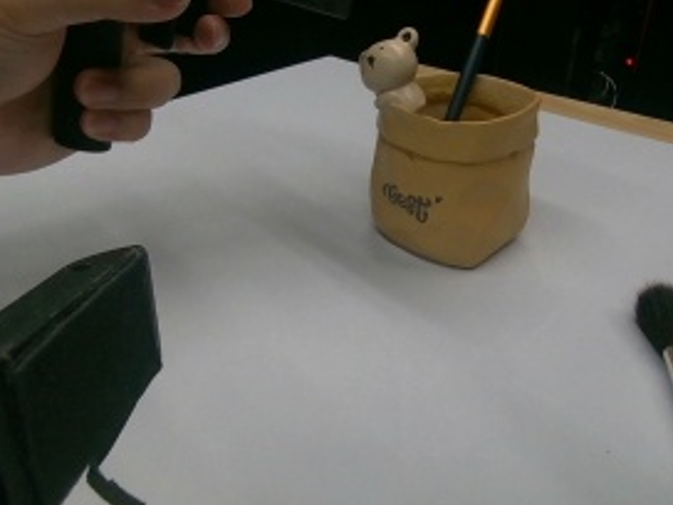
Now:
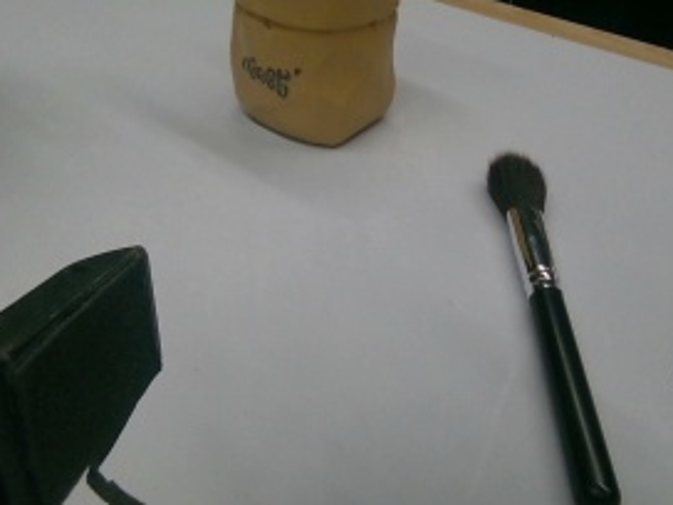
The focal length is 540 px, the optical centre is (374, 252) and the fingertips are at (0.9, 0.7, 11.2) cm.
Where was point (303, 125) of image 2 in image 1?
[439, 247]
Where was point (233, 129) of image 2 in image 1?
[369, 248]
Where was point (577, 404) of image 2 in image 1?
out of view
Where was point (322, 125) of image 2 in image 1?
[459, 248]
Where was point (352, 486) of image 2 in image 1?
out of view
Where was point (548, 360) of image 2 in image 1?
out of view
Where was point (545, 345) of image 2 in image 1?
out of view
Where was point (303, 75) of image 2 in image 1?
[443, 203]
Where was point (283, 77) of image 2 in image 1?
[423, 204]
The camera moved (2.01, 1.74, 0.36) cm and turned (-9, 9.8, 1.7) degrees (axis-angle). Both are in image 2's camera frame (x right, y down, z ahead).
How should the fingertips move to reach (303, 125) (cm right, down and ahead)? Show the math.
Same point in image 1: (439, 247)
Lens distortion: small
Corrected for the turn = (439, 247) rotated by (9, -9.8, -1.7) degrees = (345, 161)
Parallax in x = 345 - 303 = 42 px
Pixels from centre = 345 - 374 = -29 px
Depth = (focal length × move right - pixels from centre × move ahead) / parallax = (540 × 2.01 - (-29) × 0.36) / 42 = (1085.4 - (-10.44)) / 42 = 1095.84 / 42 = 26.1 cm
Right of the camera = (x - centre x) × depth / focal length = (303 - 374) × 26.1 / 540 = -3.4 cm
Down from the camera = (y - centre y) × depth / focal length = (125 - 252) × 26.1 / 540 = -6.1 cm
Offset = (right, down, depth) - fingertips = (-3.4, -6.1, 26.1) - (0.9, 0.7, 11.2) = (-4.3, -6.8, 14.9) cm
Between the fingers? no
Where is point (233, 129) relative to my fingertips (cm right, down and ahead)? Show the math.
Same point in image 1: (369, 248)
Lens distortion: small
Corrected for the turn = (369, 248) rotated by (9, -9.8, -1.7) degrees = (273, 163)
Parallax in x = 273 - 233 = 40 px
Pixels from centre = 273 - 374 = -101 px
Depth = (focal length × move right - pixels from centre × move ahead) / parallax = (540 × 2.01 - (-101) × 0.36) / 40 = (1085.4 - (-36.36)) / 40 = 1121.76 / 40 = 28.0 cm
Right of the camera = (x - centre x) × depth / focal length = (233 - 374) × 28.0 / 540 = -7.3 cm
Down from the camera = (y - centre y) × depth / focal length = (129 - 252) × 28.0 / 540 = -6.4 cm
Offset = (right, down, depth) - fingertips = (-7.3, -6.4, 28.0) - (0.9, 0.7, 11.2) = (-8.2, -7.1, 16.8) cm
Between the fingers? no
